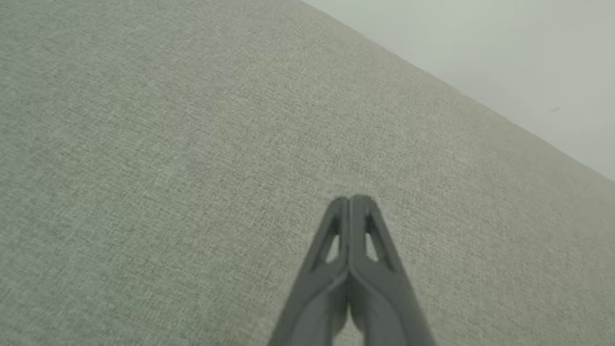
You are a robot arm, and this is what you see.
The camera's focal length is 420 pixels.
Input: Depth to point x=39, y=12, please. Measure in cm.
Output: 26.1cm or so.
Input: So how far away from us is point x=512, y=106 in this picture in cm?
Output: It's roughly 62.8cm from the lens.
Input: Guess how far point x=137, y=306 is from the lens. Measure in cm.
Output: It's 16.1cm away.
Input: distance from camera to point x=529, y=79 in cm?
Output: About 60.2cm from the camera.
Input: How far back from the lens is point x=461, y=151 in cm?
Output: I'd say 31.9cm.
